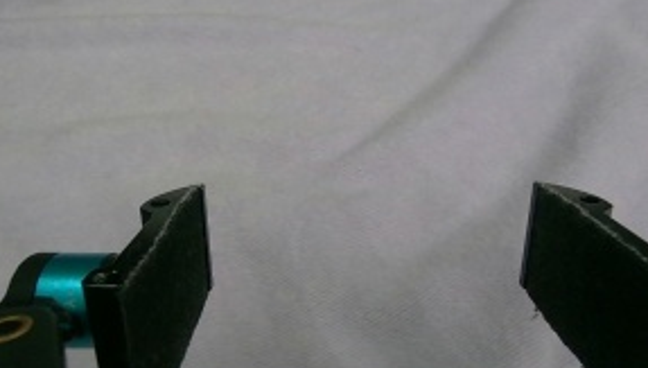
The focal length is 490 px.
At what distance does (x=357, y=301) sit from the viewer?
0.15m

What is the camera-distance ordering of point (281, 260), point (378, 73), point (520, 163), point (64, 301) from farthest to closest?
point (378, 73) → point (520, 163) → point (281, 260) → point (64, 301)

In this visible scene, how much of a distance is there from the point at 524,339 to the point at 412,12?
0.550ft

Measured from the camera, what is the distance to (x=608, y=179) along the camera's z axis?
175mm

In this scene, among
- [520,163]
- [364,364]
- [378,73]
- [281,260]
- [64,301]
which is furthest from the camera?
[378,73]

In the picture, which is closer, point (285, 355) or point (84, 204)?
point (285, 355)

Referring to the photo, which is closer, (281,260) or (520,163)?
(281,260)

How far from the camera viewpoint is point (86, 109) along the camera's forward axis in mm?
204

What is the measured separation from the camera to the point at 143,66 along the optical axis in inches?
8.71

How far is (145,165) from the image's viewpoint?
0.18 m

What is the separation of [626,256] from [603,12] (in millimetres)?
211

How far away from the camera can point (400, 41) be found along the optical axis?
0.752 feet

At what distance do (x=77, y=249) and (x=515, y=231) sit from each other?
0.14 metres

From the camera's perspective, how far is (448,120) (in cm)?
19.5

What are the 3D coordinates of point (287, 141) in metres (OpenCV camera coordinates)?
(-0.014, -0.016, 0.190)

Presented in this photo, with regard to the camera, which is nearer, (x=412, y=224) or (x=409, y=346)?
(x=409, y=346)

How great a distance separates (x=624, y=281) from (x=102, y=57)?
0.737 feet

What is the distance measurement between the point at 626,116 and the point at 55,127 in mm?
229

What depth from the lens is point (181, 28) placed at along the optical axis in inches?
9.47

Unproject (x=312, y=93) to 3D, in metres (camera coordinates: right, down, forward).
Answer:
(-0.005, -0.038, 0.207)

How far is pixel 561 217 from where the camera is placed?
0.09m

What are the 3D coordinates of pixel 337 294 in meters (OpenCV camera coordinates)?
(0.004, 0.034, 0.149)
